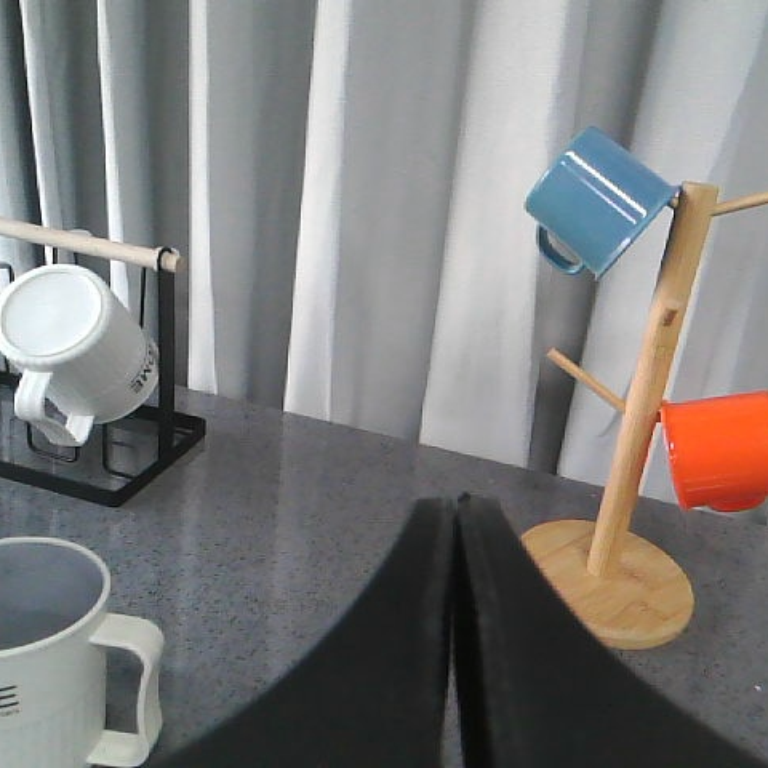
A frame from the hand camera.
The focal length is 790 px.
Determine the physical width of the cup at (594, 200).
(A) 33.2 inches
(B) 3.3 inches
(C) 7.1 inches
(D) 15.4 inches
(B) 3.3 inches
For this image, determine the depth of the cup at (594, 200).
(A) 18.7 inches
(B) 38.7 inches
(A) 18.7 inches
